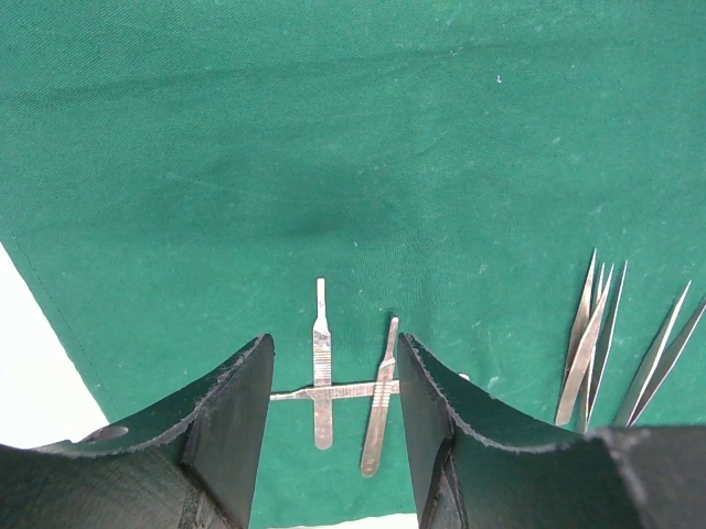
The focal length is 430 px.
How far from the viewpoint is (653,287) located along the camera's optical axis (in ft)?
0.767

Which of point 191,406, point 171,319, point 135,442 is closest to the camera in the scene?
point 135,442

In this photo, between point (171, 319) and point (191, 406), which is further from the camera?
point (171, 319)

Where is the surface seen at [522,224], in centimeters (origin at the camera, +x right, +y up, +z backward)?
(7.8, 2.1, -20.7)

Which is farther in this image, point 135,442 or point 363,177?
point 363,177

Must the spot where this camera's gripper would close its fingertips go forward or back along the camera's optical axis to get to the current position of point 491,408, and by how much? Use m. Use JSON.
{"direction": "back", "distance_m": 0.065}

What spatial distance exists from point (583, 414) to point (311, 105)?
253 mm

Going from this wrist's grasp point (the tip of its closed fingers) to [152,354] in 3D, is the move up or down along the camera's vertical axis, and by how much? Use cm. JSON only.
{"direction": "down", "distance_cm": 2.1}

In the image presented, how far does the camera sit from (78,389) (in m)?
0.233

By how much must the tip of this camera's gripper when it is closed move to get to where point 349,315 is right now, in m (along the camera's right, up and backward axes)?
(0.002, 0.000, -0.076)

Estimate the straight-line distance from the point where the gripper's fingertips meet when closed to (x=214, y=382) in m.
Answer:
0.056

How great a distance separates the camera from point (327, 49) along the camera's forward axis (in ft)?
0.537

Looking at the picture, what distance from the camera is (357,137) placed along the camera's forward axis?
0.181m

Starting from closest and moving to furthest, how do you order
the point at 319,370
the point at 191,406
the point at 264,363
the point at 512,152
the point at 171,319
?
the point at 191,406 → the point at 264,363 → the point at 512,152 → the point at 171,319 → the point at 319,370

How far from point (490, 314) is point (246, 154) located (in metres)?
0.148

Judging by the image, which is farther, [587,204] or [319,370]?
[319,370]

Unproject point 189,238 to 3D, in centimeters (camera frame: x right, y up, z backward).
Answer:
(-7.8, 1.3, -19.6)

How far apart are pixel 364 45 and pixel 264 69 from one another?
40mm

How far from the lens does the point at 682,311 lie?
9.63 inches

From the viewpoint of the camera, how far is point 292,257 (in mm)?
205

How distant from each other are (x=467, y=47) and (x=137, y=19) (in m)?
0.124

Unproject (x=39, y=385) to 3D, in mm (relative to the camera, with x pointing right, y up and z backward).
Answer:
(-173, -63, -229)

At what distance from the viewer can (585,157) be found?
0.634 ft

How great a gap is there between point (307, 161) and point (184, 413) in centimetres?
12.6

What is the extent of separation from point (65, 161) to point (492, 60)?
0.178m

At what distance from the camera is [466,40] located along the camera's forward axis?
166mm

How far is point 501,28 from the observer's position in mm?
165
